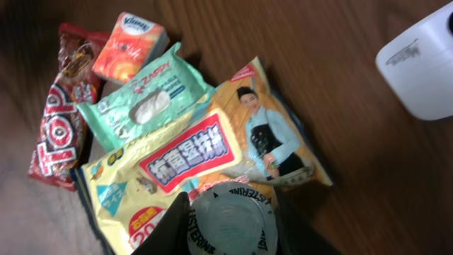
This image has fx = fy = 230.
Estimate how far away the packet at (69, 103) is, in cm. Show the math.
Actual span ≈ 16.5 cm
Endpoints: (52, 184), (85, 30)
Span in the image = sqrt((85 - 52)^2 + (184 - 30)^2) = 157 px
Depth = focal length * actual span / span in the image = 230 * 16.5 / 157 = 24.2 cm
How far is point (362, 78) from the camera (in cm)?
25.4
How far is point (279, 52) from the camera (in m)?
0.263
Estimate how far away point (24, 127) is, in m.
0.255
